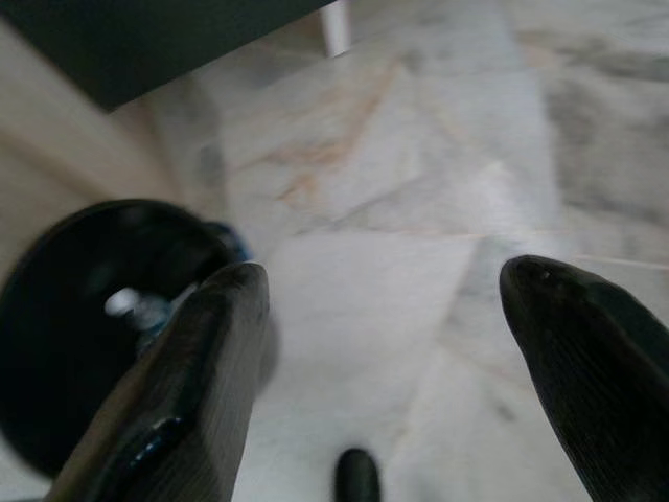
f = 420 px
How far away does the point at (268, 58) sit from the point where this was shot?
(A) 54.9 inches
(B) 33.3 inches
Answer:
(B) 33.3 inches
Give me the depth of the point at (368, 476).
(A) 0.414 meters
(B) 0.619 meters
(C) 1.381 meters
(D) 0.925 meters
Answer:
(B) 0.619 meters
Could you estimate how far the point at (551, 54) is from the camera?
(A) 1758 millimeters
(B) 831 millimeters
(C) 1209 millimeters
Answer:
(B) 831 millimeters
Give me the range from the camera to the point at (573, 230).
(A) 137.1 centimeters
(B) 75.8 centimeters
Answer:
(B) 75.8 centimeters
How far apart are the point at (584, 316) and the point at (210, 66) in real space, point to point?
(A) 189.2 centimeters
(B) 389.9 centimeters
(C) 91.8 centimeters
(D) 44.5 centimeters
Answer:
(C) 91.8 centimeters
